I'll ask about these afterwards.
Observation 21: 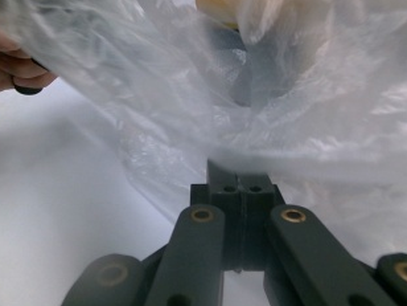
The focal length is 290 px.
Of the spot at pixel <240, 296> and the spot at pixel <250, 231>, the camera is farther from the spot at pixel <240, 296>.
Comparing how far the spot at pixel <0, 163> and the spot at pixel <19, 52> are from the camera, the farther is the spot at pixel <0, 163>.
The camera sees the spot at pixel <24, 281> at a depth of 19.2 cm.
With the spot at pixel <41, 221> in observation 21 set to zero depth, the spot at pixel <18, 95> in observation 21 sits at 15.5 cm.
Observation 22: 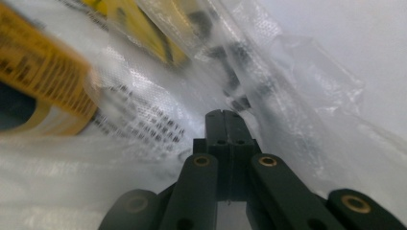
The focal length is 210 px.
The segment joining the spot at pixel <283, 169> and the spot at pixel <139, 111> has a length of 8.0 cm.
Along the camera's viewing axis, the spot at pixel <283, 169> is 6.6 cm out.
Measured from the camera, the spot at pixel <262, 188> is 6.2 cm away.
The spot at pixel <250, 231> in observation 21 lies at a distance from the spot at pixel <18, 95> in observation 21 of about 41.0 cm.
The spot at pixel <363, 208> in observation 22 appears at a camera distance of 5.3 cm.
